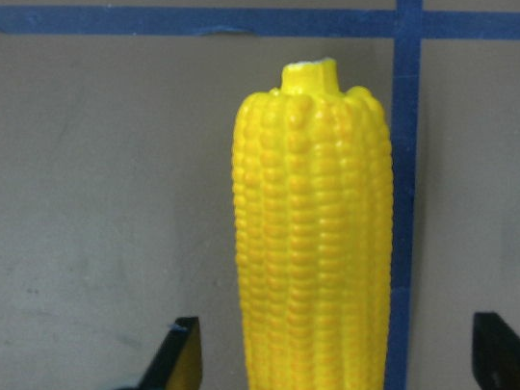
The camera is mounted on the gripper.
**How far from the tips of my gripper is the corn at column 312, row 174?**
Around 6.6 centimeters to the corn at column 312, row 174.

